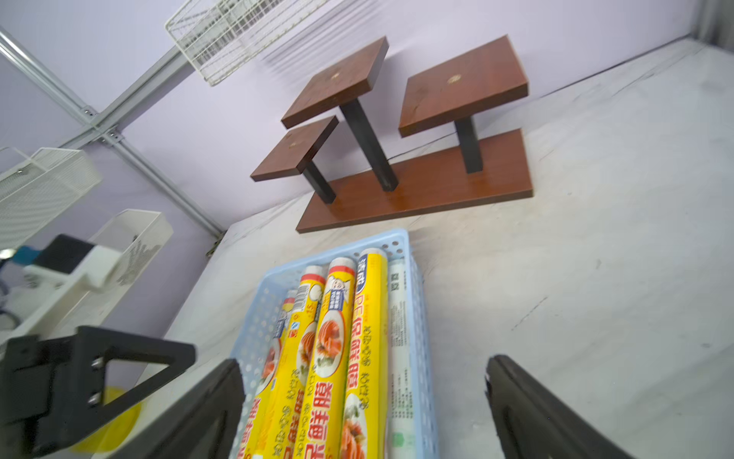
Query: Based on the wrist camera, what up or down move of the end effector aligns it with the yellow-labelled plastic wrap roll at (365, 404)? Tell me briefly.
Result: Nudge it 142 mm down.
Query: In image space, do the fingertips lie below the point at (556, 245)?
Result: Yes.
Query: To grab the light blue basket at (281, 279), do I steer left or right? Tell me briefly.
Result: Easy: left.
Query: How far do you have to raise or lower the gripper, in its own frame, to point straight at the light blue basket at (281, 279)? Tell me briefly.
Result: Go 179 mm down.
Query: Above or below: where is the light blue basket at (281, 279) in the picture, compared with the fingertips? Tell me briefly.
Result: The light blue basket at (281, 279) appears above the fingertips in the picture.
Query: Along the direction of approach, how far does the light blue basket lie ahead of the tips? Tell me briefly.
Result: I'd say 280 mm.
